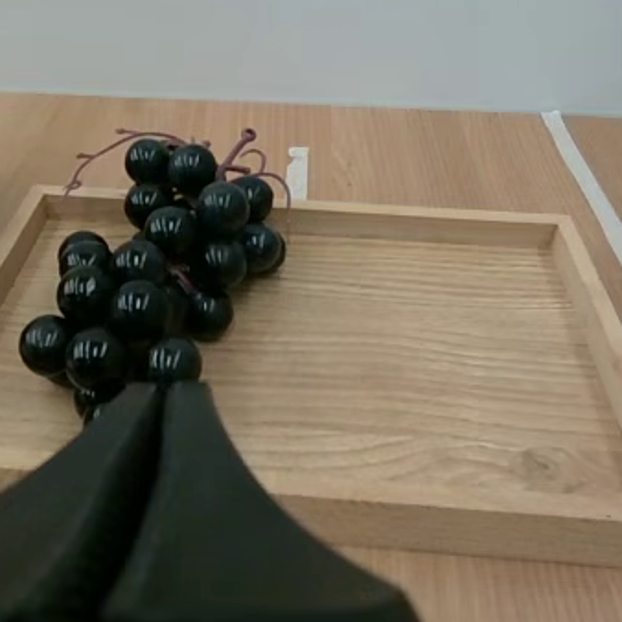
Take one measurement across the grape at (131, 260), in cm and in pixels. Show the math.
True size ≈ 1.9 cm
Opposite edges: (113, 260), (166, 260)
Size in pixels = 166 − 113 = 53 px
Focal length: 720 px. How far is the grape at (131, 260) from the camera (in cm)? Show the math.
Depth = focal length × true size ÷ size in pixels = 720 × 1.9 ÷ 53 = 25.8 cm
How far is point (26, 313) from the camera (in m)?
0.30
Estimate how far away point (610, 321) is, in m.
0.28
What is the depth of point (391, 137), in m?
0.44
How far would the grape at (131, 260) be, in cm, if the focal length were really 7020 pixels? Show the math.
Depth = focal length × true size ÷ size in pixels = 7020 × 1.9 ÷ 53 = 251.7 cm
